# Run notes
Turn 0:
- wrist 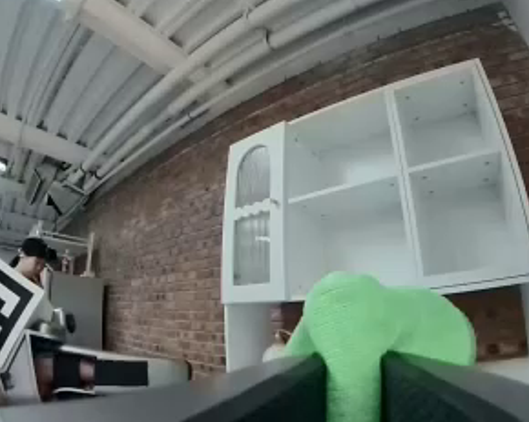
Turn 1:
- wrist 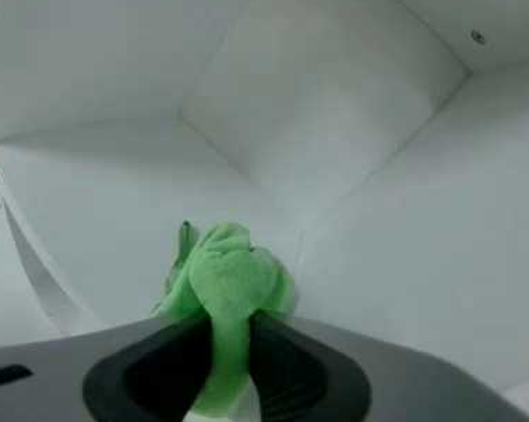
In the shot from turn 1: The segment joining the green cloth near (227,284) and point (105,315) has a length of 7 cm.
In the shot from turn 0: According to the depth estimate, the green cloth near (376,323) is 10 cm from the camera.
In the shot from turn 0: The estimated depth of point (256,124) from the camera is 176 cm.
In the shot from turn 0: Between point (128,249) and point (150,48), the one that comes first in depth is point (150,48).
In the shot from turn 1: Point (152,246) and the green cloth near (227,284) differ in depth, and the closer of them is the green cloth near (227,284).
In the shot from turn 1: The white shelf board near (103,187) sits 13 cm from the camera.
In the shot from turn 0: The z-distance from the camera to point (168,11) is 160 cm.
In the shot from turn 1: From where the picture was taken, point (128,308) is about 10 cm away.
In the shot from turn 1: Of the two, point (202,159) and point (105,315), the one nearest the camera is point (105,315).
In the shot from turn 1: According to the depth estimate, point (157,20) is 13 cm from the camera.
